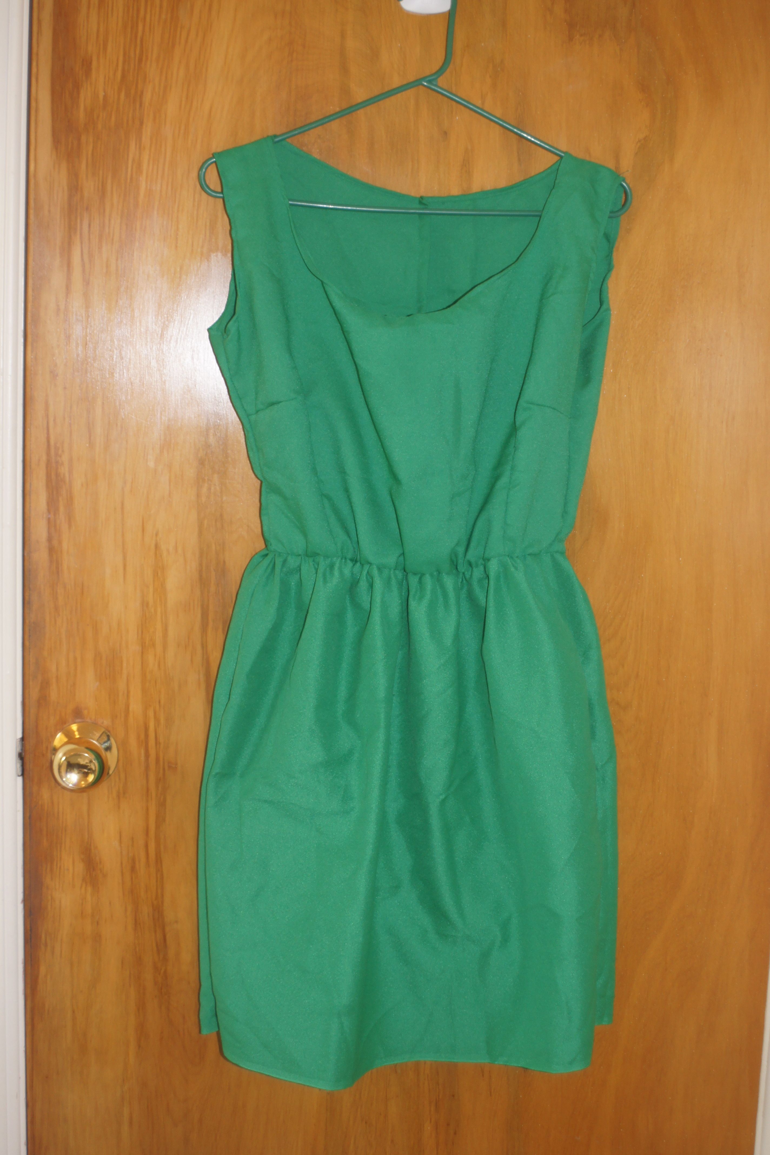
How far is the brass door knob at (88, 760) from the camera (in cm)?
160.7
